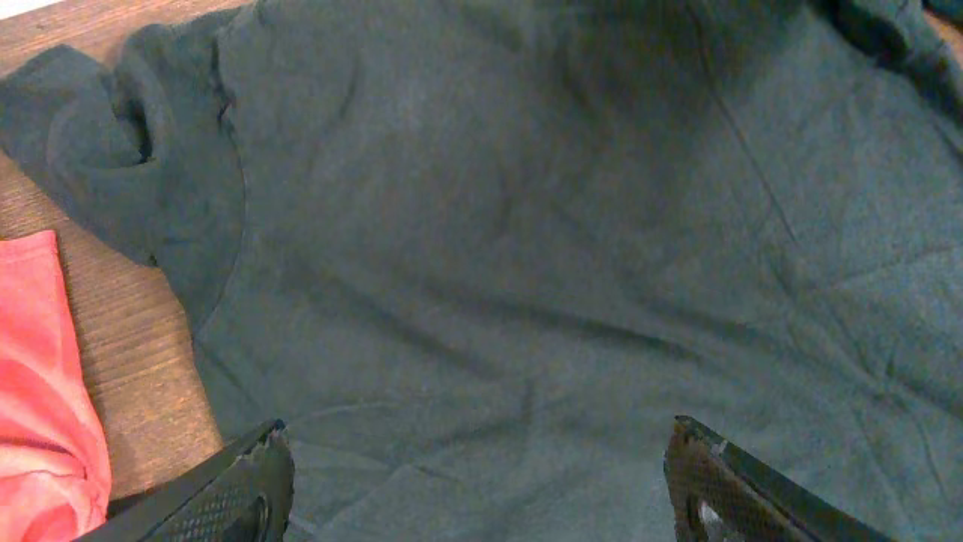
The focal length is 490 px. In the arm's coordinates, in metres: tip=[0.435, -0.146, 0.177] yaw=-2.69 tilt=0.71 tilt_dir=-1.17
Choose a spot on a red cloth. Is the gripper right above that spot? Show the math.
Red cloth: pixel (54, 465)
Spot straight below the gripper: (464, 415)
Gap right in the image ≈ -0.205 m
Gap up in the image ≈ -0.027 m
Image right, in the arm's axes = (cos(yaw), sin(yaw)) = (cos(-2.69), sin(-2.69)) = (-0.900, -0.436)
Image up, in the arm's axes = (-sin(yaw), cos(yaw)) = (0.436, -0.900)
Move = gap right · image right + gap up · image up = -0.205 · (-0.900, -0.436) + (-0.027) · (0.436, -0.900) = (0.173, 0.114) m
Target = tip + move = (0.435, -0.146) + (0.173, 0.114) = (0.608, -0.032) m
Length of the move = √(0.173² + 0.114²) = 0.207 m
Lined up (within 0.02 m)? 0.207 ≥ 0.02, so no
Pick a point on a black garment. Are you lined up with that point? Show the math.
Black garment: pixel (530, 225)
Spot straight below the gripper: (464, 415)
Gap right in the image ≈ 0.038 m
Gap up in the image ≈ 0.113 m
Image right, in the arm's axes = (cos(yaw), sin(yaw)) = (cos(-2.69), sin(-2.69)) = (-0.900, -0.436)
Image up, in the arm's axes = (-sin(yaw), cos(yaw)) = (0.436, -0.900)
Move = gap right · image right + gap up · image up = 0.038 · (-0.900, -0.436) + 0.113 · (0.436, -0.900) = (0.015, -0.118) m
Target = tip + move = (0.435, -0.146) + (0.015, -0.118) = (0.450, -0.264) m
Length of the move = √(0.015² + (-0.118)²) = 0.119 m
Lined up (within 0.02 m)? 0.119 ≥ 0.02, so no
